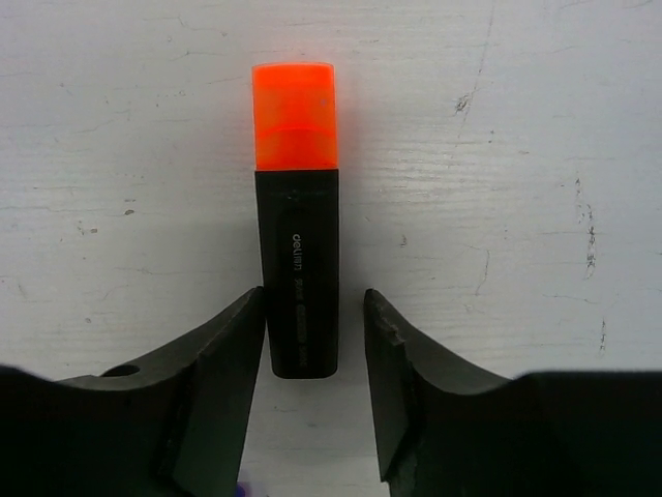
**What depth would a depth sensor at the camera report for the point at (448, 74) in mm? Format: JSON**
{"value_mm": 135}

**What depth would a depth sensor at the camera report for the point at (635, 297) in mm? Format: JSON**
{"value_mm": 148}

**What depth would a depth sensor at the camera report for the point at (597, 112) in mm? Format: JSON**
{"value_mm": 137}

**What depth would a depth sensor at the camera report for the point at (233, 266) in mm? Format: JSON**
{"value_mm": 147}

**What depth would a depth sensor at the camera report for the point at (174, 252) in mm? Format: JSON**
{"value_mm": 146}

